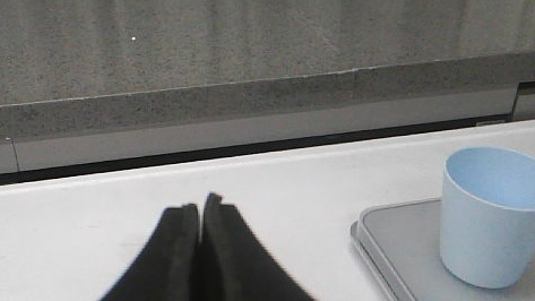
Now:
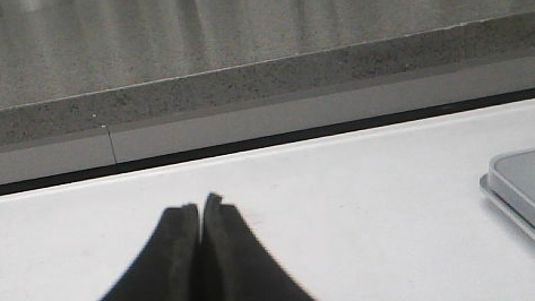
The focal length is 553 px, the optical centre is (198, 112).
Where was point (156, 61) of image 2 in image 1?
[67, 71]
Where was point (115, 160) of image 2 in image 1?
[18, 168]
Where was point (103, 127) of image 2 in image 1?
[7, 139]
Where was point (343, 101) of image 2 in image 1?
[243, 127]
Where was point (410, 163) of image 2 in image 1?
[294, 196]
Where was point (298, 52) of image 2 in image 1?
[206, 82]
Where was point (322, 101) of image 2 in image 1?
[224, 126]
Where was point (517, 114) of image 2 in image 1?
[389, 152]
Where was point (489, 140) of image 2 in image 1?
[363, 178]
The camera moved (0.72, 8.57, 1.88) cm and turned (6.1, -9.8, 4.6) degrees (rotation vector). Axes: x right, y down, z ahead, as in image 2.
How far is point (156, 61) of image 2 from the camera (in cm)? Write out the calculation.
Same point in image 1: (67, 71)
Lens distortion: small
With the camera's turn undone = (67, 71) rotated by (-6.1, 9.8, -4.6) degrees = (164, 137)
Parallax in y = 137 - 61 = 76 px
Pixels from centre = 137 - 112 = 25 px
Depth = (focal length × move down - pixels from centre × move ahead) / parallax = (553 × 8.57 - 25 × 1.88) / 76 = (4739.21 - 47) / 76 = 4692.21 / 76 = 61.7 cm
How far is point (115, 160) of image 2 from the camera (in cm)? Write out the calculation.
Same point in image 1: (18, 168)
Lens distortion: small
With the camera's turn undone = (18, 168) rotated by (-6.1, 9.8, -4.6) degrees = (123, 235)
Parallax in y = 235 - 160 = 75 px
Pixels from centre = 235 - 112 = 123 px
Depth = (focal length × move down - pixels from centre × move ahead) / parallax = (553 × 8.57 - 123 × 1.88) / 75 = (4739.21 - 231.24) / 75 = 4507.97 / 75 = 60.1 cm
